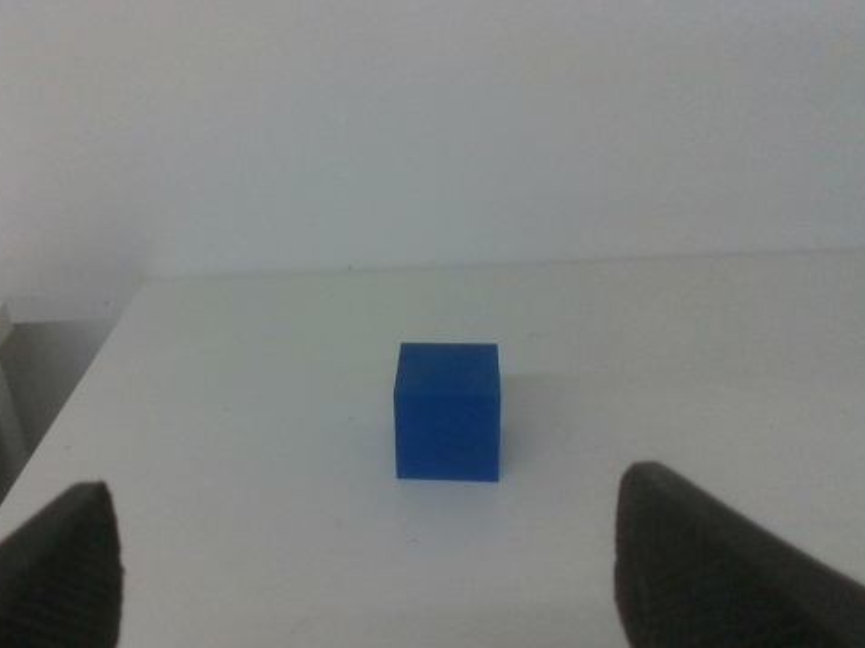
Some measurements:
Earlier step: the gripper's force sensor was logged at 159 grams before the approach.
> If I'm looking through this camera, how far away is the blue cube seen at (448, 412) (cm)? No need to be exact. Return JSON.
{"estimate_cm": 39}
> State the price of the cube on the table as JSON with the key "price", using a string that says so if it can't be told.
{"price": "can't tell from the photo"}
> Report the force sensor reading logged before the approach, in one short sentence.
The force sensor reading was 159 grams.
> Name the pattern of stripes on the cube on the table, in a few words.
No stripes; it's plain.
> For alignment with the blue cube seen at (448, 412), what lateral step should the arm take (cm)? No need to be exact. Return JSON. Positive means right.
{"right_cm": 4}
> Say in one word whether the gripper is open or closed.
Open
